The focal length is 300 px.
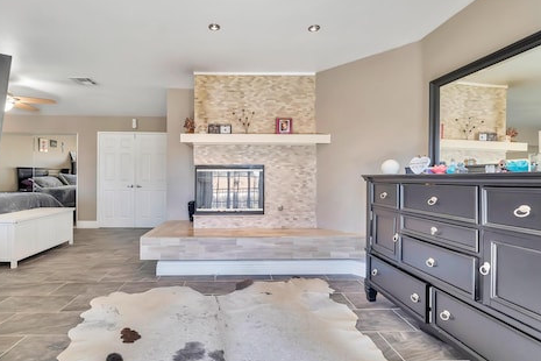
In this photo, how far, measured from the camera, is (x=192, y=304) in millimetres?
2444

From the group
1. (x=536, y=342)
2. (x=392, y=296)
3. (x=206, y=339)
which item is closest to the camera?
(x=536, y=342)

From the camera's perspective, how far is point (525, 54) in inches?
78.5

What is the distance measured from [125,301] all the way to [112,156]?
14.4 feet

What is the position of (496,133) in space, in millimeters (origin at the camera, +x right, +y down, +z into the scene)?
(1472, -312, 2152)

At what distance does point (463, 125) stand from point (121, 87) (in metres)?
4.44

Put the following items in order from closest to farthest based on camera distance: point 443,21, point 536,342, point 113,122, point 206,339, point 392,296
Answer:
point 536,342
point 206,339
point 392,296
point 443,21
point 113,122

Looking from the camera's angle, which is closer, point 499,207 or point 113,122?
point 499,207

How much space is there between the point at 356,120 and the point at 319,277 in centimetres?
182

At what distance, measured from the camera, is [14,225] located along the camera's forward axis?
3226 mm

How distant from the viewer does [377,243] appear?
8.40 ft

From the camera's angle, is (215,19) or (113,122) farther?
(113,122)

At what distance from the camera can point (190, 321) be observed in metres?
2.13

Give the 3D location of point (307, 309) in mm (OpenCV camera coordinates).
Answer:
(281, 1022, 2462)

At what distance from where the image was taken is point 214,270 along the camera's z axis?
3304 millimetres

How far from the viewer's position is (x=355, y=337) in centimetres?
204

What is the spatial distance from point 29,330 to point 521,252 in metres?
2.84

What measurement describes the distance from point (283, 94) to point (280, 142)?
26.9 inches

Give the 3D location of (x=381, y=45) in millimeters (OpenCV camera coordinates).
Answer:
(1109, -1376, 3227)

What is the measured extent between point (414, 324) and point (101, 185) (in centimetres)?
594

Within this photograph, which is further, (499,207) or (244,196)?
(244,196)

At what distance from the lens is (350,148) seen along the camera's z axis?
367cm

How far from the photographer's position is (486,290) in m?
1.55
